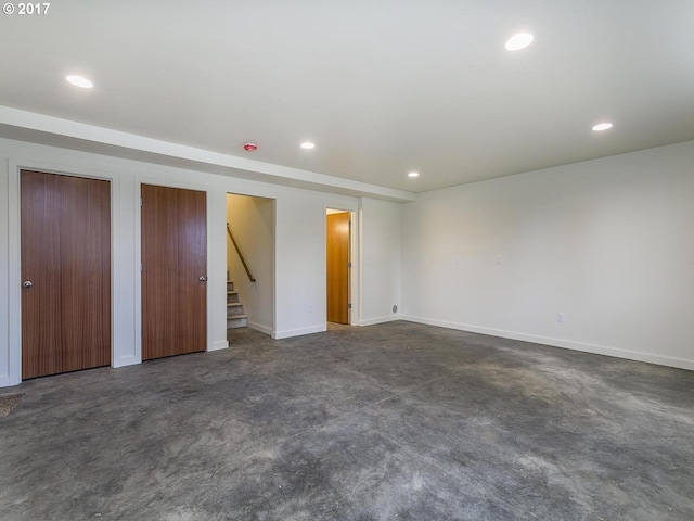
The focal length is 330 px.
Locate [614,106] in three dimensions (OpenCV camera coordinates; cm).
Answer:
(230, -132, 287)

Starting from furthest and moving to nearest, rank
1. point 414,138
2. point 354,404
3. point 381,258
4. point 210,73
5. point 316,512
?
point 381,258
point 414,138
point 354,404
point 210,73
point 316,512

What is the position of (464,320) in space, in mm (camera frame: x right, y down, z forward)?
(2045, 1046, 5801)

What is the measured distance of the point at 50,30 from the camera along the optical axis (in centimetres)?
191

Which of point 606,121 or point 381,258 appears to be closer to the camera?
point 606,121

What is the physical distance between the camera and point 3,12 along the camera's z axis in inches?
69.5

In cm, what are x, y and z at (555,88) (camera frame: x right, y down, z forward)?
(160, -131, 255)

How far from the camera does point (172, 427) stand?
8.05 feet

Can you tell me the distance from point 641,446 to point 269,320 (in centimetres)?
467

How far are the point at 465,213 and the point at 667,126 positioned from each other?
2778 mm

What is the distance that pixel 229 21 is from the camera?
1835mm

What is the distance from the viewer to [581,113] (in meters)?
2.99

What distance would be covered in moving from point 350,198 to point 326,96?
11.5ft

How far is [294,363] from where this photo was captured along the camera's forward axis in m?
4.02

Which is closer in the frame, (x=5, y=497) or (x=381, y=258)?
(x=5, y=497)

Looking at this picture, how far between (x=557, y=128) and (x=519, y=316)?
9.41 ft

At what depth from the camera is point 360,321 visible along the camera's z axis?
6207 millimetres

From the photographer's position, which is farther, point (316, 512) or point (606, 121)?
point (606, 121)

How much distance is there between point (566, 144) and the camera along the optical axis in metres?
3.82

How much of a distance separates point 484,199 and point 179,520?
5.50 m

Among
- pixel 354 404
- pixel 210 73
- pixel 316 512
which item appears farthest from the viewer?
pixel 354 404

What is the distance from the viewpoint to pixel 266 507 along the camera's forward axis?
166 centimetres

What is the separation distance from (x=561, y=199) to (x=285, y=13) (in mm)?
4446
